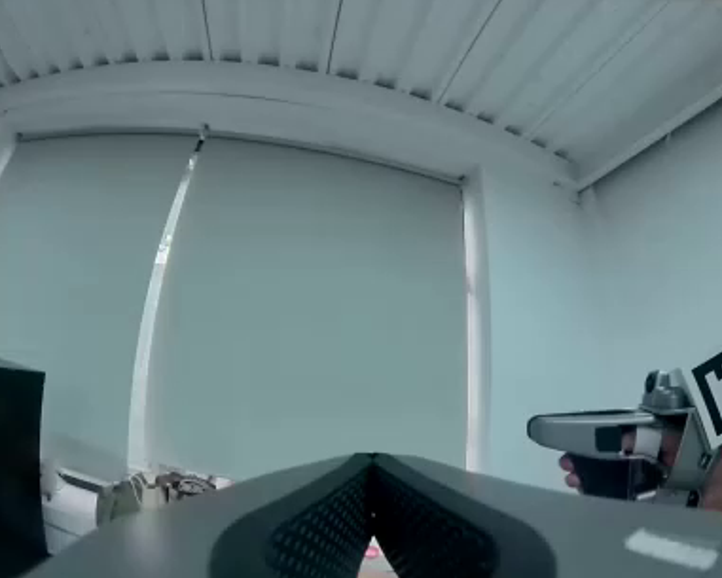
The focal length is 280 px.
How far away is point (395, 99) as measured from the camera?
5.284ft

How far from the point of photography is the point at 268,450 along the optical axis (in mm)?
1225

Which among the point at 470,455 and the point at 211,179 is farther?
the point at 211,179

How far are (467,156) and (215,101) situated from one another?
5.324ft

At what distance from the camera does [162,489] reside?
90.6 centimetres

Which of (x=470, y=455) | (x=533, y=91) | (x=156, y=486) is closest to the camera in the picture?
(x=156, y=486)

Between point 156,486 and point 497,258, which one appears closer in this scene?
point 156,486

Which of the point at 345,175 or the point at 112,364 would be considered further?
the point at 345,175

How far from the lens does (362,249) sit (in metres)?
1.601

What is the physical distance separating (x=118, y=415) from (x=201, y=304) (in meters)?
0.741

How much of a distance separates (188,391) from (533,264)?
2073 mm

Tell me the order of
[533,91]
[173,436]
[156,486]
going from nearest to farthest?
1. [156,486]
2. [173,436]
3. [533,91]

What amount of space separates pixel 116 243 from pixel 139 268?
23.5cm

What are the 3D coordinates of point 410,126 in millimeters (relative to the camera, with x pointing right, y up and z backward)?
(295, 1010, -1632)

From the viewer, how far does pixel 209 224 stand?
1.485 metres

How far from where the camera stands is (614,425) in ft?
0.643

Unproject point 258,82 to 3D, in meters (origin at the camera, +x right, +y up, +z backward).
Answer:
(-0.604, 1.228, -1.459)

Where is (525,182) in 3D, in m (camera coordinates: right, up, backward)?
(1.166, 0.777, -1.816)

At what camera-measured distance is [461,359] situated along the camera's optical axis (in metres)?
1.515

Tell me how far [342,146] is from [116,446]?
2.155m

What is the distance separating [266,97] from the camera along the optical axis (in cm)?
150.5

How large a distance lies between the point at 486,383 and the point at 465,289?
57.6cm

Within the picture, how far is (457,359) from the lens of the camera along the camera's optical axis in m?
1.511
